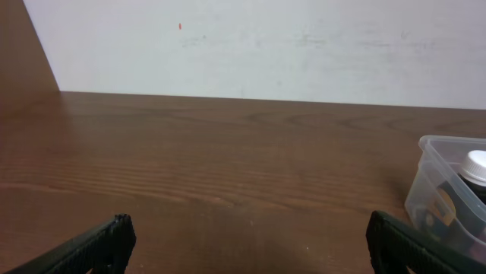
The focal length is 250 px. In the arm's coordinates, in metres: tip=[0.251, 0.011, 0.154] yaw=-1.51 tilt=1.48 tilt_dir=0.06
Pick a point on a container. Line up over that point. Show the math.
Container: at (446, 149)
Spot straight below the gripper: below the image
Offset right in the image ≈ 0.239 m
Offset up in the image ≈ 0.173 m
Image right, in the arm's axes = (cos(yaw), sin(yaw)) = (cos(-1.51), sin(-1.51)) = (0.061, -0.998)
Image up, in the arm's axes = (-sin(yaw), cos(yaw)) = (0.998, 0.061)
Move = offset right * image right + offset up * image up = 0.239 * (0.061, -0.998) + 0.173 * (0.998, 0.061) = (0.187, -0.228) m
Goal = tip + move = (0.251, 0.011) + (0.187, -0.228) = (0.438, -0.217) m
Distance to move = sqrt(0.187^2 + (-0.228)^2) = 0.295 m
Lined up before the move (within 0.02 m)? 0.295 >= 0.02, so no
